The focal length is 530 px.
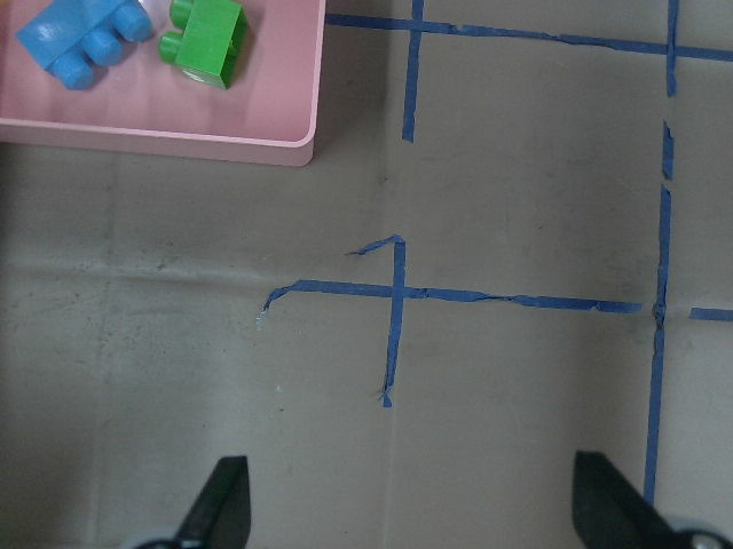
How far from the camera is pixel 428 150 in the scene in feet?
1.558

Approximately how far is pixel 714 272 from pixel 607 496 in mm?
445

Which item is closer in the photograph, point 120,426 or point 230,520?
point 230,520

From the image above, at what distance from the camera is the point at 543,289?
0.476 m

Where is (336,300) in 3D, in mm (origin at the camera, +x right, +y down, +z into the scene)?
(-29, 23, 469)

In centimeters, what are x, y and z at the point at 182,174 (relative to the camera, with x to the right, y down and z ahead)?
(-16.3, -8.8, 46.7)

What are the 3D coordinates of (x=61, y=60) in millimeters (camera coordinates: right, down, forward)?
(-251, -175, 432)

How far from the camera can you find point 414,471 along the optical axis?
0.469 m

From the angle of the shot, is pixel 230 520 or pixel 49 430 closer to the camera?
pixel 230 520

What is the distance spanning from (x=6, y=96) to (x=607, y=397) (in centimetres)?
59.3

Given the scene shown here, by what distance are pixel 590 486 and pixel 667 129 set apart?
451mm

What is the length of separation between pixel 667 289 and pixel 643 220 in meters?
0.067

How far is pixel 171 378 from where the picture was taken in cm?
46.2

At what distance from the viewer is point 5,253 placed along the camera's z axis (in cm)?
45.9

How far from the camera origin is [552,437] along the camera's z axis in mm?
474

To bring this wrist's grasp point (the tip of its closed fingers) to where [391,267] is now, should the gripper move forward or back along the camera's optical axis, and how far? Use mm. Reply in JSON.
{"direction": "forward", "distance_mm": 311}

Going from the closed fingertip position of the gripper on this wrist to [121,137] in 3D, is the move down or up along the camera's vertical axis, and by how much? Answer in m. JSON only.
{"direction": "up", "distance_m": 0.158}

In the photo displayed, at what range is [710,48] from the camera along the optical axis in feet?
1.599

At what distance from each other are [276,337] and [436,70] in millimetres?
278

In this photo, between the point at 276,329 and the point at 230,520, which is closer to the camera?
the point at 230,520

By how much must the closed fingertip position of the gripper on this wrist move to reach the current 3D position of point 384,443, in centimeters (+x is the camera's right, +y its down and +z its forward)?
(0.2, 9.1, 30.8)

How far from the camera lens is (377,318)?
1.542 ft

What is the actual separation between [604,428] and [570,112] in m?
0.285

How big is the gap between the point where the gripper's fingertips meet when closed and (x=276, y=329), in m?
0.320

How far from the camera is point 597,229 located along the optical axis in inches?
18.86
